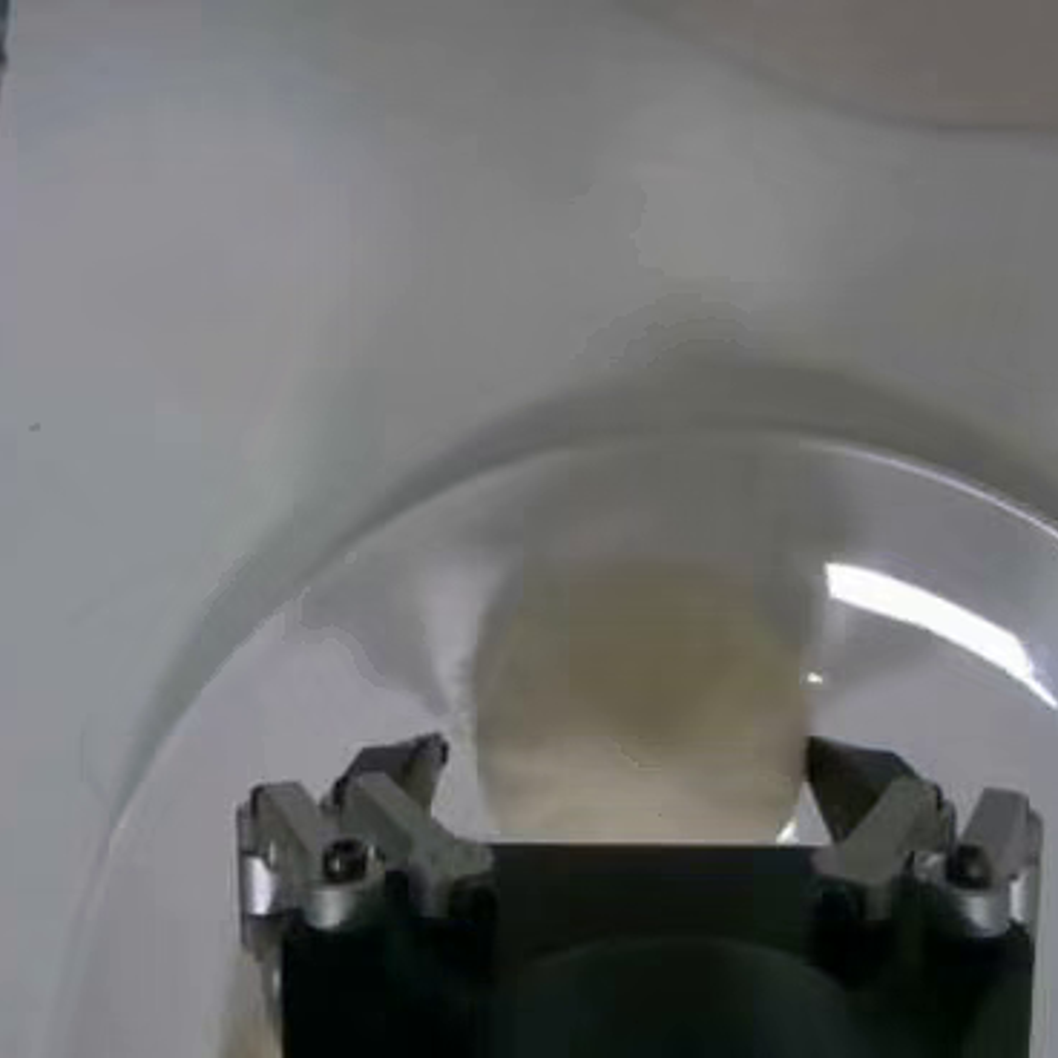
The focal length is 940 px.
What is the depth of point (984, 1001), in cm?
13.5
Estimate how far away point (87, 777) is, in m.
0.25
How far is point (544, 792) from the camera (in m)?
0.24
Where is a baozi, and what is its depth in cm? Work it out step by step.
Position in the image: (642, 677)
Edge pixels: (470, 697), (809, 697)
Span in the image = 809 − 470 = 339 px
Real span ≈ 8.5 cm
Distance = focal length × real span / span in the image = 940 × 8.5 / 339 = 23.6 cm
